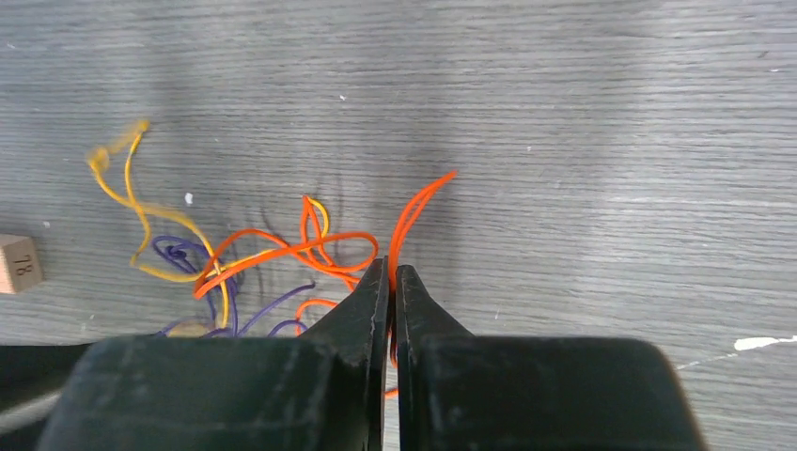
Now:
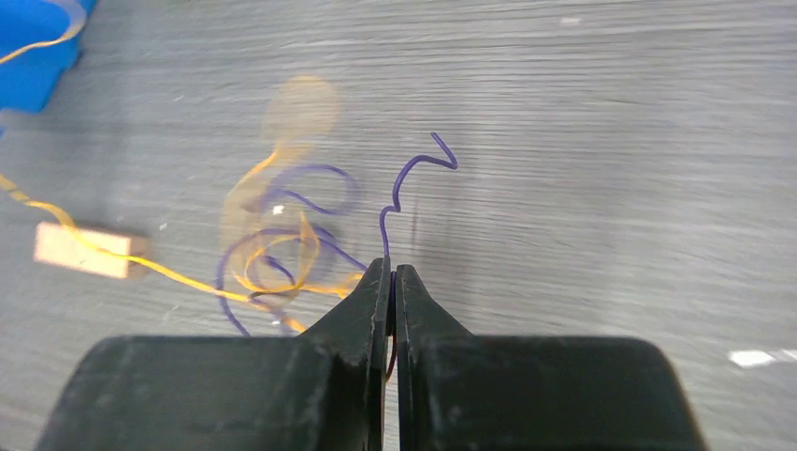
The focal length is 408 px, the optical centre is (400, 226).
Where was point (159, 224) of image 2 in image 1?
[41, 221]
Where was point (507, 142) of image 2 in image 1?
[478, 100]
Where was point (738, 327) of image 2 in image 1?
[740, 312]
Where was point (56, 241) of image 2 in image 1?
out of view
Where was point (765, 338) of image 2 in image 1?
[768, 322]
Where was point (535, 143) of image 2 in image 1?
[514, 100]
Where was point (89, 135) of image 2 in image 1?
out of view
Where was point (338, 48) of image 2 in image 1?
out of view
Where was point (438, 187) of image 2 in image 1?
[391, 163]
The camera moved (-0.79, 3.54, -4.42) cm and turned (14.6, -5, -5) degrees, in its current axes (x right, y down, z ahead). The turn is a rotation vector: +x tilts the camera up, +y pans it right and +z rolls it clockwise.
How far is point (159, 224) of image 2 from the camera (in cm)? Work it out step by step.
Match in image 1: (41, 221)
Lens distortion: small
With the camera's turn undone = (41, 221) rotated by (-14.6, 5, 5) degrees = (91, 295)
Shift in y = 295 - 224 = 71 px
Pixels from centre = 295 - 226 = 69 px
Depth = (focal length · move down - pixels from centre · move ahead) / shift = (408 · 3.54 - 69 · (-4.42)) / 71 = (1444.32 - (-304.98)) / 71 = 1749.3 / 71 = 24.6 cm
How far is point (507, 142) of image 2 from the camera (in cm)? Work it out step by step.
Match in image 1: (478, 100)
Lens distortion: small
With the camera's turn undone = (478, 100) rotated by (-14.6, 5, 5) degrees = (518, 215)
Shift in y = 215 - 142 = 73 px
Pixels from centre = 215 - 226 = -11 px
Depth = (focal length · move down - pixels from centre · move ahead) / shift = (408 · 3.54 - (-11) · (-4.42)) / 73 = (1444.32 - 48.62) / 73 = 1395.7 / 73 = 19.1 cm
